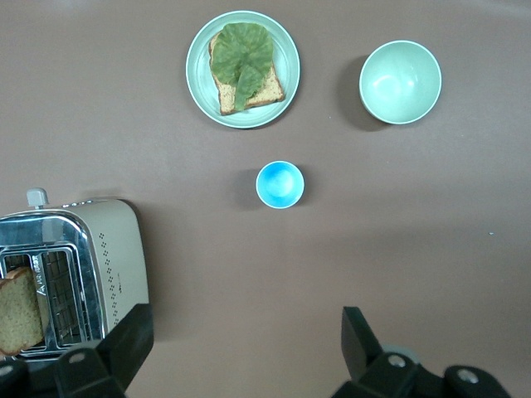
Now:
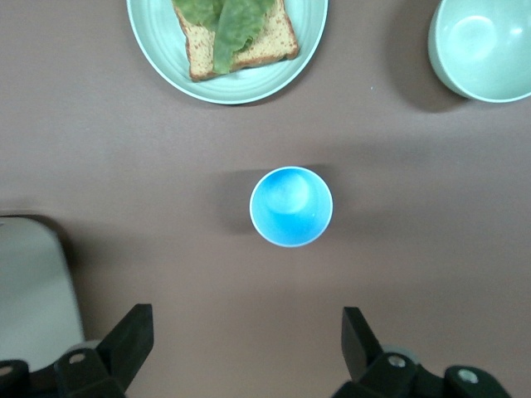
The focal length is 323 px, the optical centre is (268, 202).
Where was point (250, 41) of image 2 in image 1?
[256, 92]
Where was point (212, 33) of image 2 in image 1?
[234, 88]
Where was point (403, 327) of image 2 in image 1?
[360, 274]
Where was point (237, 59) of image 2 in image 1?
[248, 102]
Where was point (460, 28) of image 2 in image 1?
[380, 82]
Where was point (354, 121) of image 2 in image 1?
[320, 137]
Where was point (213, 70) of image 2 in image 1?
[234, 108]
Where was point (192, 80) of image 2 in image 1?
[221, 115]
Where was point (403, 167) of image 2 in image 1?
[352, 165]
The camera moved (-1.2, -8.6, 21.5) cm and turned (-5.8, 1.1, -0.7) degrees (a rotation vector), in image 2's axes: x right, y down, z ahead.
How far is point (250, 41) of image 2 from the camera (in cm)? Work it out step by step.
Match in image 1: (256, 92)
Lens distortion: small
Corrected for the turn = (256, 92) rotated by (5.8, -1.1, 0.7) degrees = (251, 54)
Shift in y = 54 − 41 = 13 px
Pixels from centre = 54 − 202 = -148 px
Depth = (focal length × move down − pixels from centre × move ahead) ÷ shift = (323 × (-8.6) − (-148) × 21.5) ÷ 13 = (-2777.8 − (-3182)) ÷ 13 = 404.2 ÷ 13 = 31.1 cm
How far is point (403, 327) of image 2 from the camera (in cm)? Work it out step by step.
Match in image 1: (360, 274)
Lens distortion: small
Corrected for the turn = (360, 274) rotated by (5.8, -1.1, 0.7) degrees = (351, 241)
Shift in y = 241 − 327 = -86 px
Pixels from centre = 241 − 202 = 39 px
Depth = (focal length × move down − pixels from centre × move ahead) ÷ shift = (323 × (-8.6) − 39 × 21.5) ÷ (-86) = (-2777.8 − 838.5) ÷ (-86) = -3616.3 ÷ (-86) = 42.1 cm
